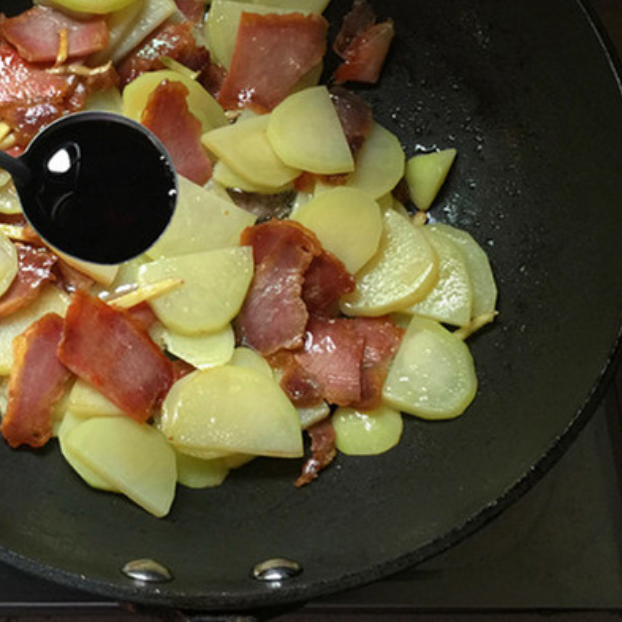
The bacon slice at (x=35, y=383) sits 0.522 m from the camera.
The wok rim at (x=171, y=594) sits 0.459 m from the camera.
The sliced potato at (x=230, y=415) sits 0.517 m from the camera.
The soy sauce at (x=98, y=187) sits 0.521 m from the camera.
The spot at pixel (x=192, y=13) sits 0.589 m from the camera.
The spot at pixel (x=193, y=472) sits 0.529 m from the camera.
